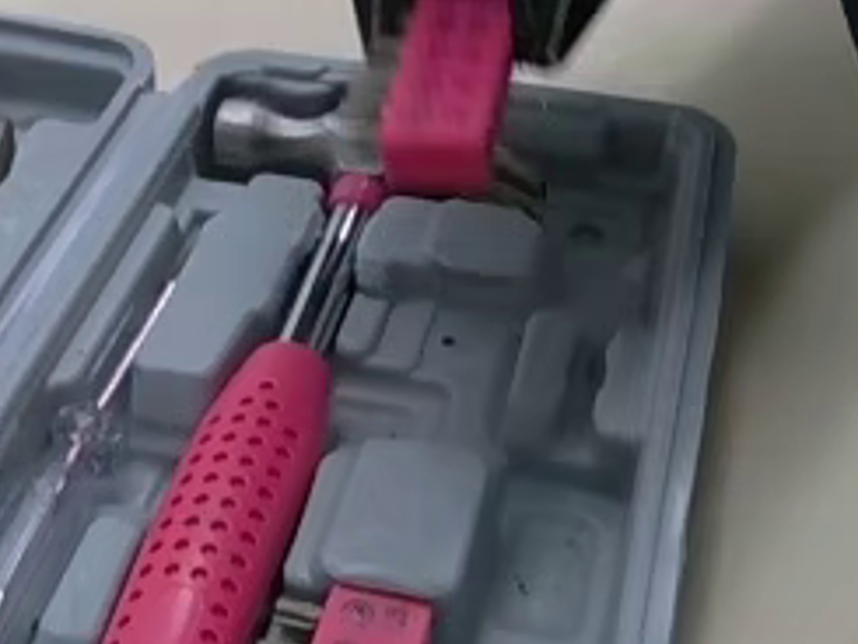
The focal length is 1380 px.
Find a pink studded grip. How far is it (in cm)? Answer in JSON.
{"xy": [194, 579], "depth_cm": 20.6}
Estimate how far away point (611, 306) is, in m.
0.257
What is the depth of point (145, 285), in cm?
25.6
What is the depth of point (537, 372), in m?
0.241
